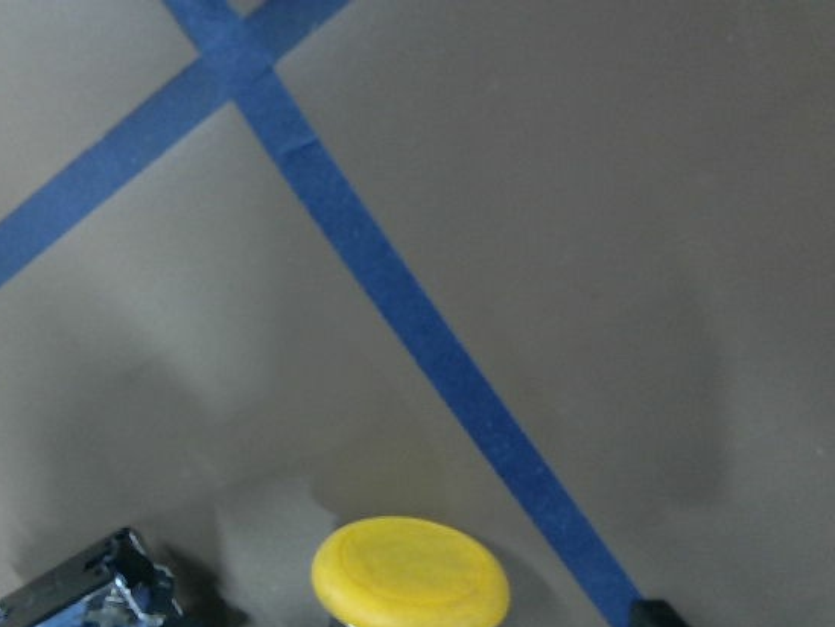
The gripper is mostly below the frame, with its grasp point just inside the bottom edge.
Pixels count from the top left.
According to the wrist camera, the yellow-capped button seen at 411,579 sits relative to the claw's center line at 0.019 m up.
